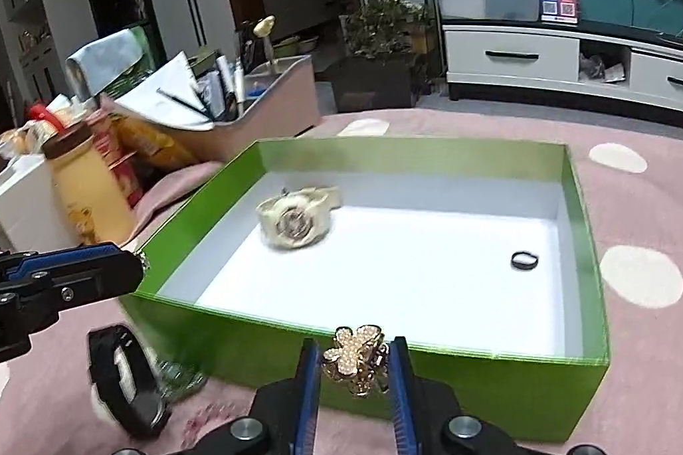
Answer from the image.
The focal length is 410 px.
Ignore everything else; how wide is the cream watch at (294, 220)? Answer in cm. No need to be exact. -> The cream watch at (294, 220): about 6cm.
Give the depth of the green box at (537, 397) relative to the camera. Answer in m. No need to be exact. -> It's 0.16m away.
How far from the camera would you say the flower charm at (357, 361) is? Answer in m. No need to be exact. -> Its depth is about 0.13m.
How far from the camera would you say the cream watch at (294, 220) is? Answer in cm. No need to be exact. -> Depth: 33cm.
